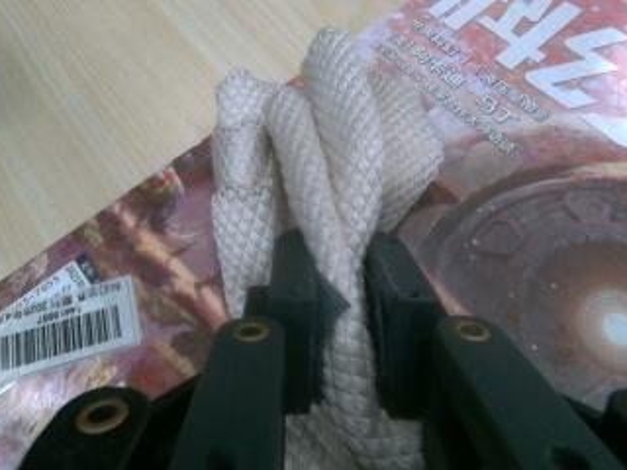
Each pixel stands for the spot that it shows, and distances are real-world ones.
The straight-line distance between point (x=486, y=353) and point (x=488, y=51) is 4.8 in.
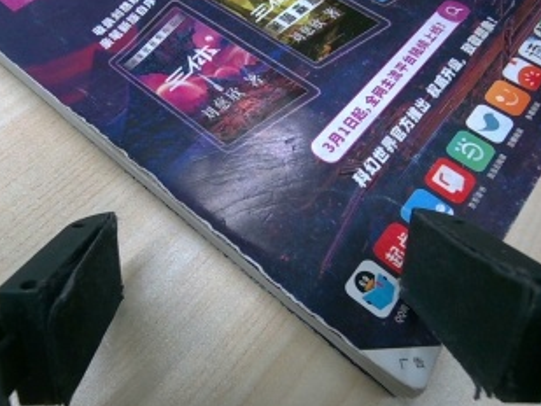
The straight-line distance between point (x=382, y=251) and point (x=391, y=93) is 2.3 in.
